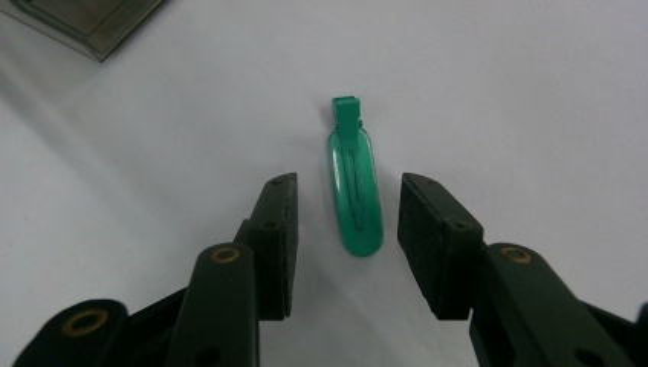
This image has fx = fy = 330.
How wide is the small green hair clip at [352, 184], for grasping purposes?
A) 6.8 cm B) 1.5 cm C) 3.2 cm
B
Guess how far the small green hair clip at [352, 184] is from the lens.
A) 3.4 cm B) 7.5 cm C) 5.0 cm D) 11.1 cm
D
